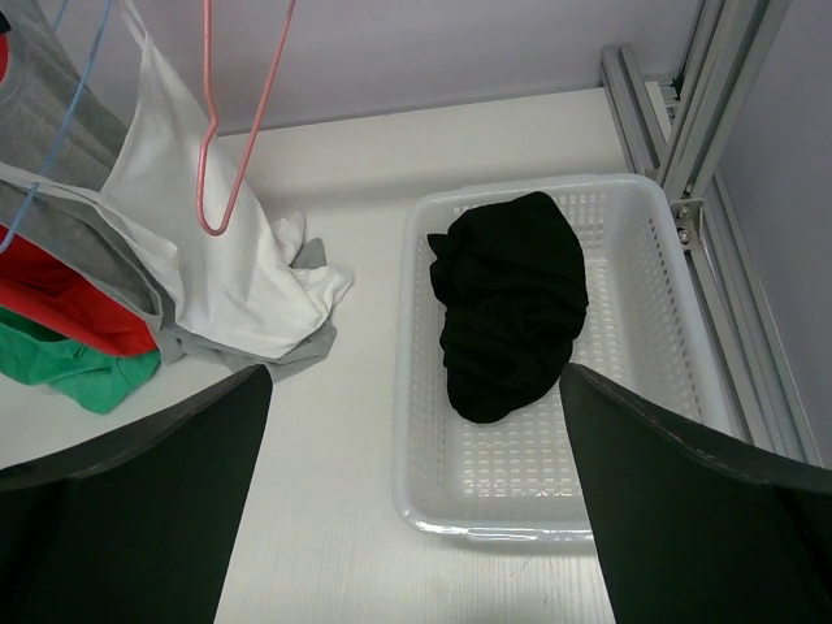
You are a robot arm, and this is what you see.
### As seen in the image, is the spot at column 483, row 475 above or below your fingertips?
In the image, the spot at column 483, row 475 is below the fingertips.

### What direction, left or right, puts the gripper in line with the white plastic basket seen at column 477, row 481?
That's right.

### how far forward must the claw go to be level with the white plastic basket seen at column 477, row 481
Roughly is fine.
Roughly 11 centimetres ahead of the tips.

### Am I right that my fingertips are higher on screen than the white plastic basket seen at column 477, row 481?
Yes.

